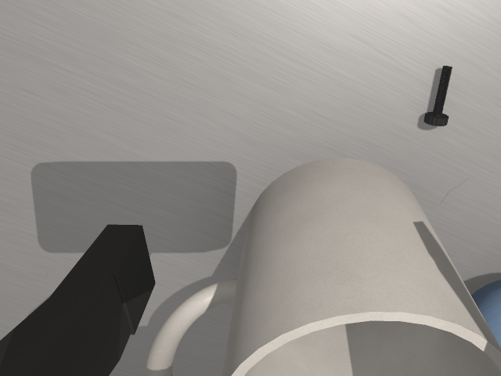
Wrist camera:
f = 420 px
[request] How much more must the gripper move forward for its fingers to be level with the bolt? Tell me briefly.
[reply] 86 mm or so.
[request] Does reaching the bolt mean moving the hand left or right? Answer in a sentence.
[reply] It's right for the bolt.
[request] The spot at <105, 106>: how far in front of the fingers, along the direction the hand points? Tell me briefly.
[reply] Approx. 89 mm.
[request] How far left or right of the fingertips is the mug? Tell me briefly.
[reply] Just about 2 mm right.
